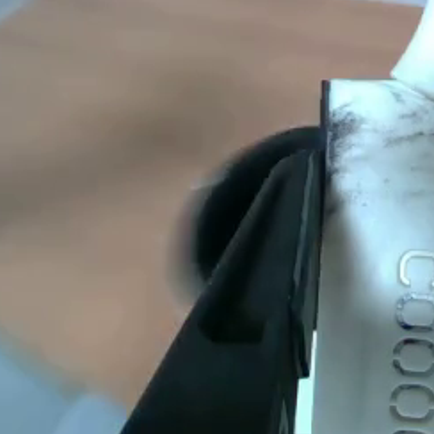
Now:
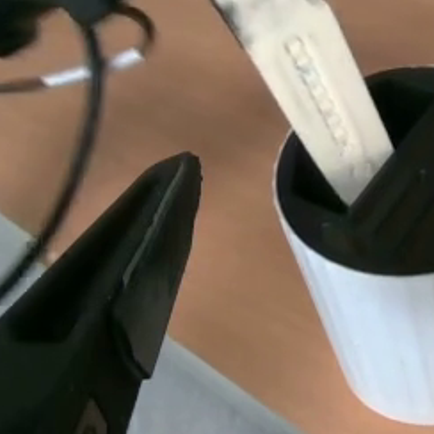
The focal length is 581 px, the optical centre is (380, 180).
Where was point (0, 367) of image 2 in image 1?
on the gripper
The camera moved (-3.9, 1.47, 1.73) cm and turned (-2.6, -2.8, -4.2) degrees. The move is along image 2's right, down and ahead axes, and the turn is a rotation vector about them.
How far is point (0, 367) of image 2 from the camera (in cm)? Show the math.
In image 1: it moves with the camera, so can't triangulate
Estimated depth ~ 7.0 cm
